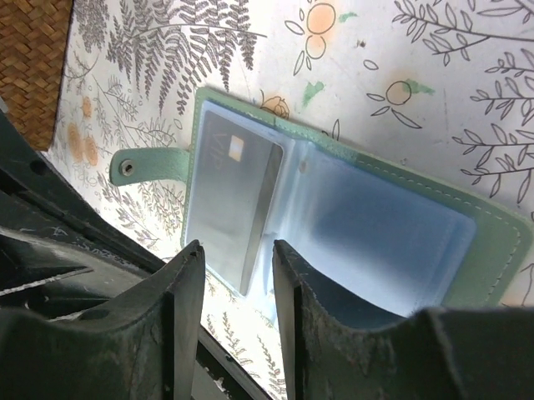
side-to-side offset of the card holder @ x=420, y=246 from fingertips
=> Right 6.3 cm
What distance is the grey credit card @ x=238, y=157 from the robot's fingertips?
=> Approximately 4.9 cm
